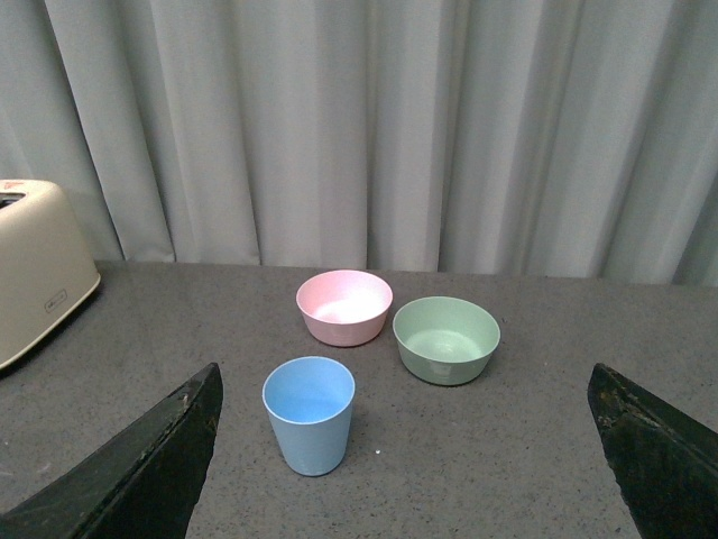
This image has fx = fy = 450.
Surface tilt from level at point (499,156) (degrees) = 89°
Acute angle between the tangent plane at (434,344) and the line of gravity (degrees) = 88°
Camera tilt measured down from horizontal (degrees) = 30°
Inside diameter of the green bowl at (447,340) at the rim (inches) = 5 inches
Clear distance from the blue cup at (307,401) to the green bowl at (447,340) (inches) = 4 inches
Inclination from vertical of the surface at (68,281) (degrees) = 2°
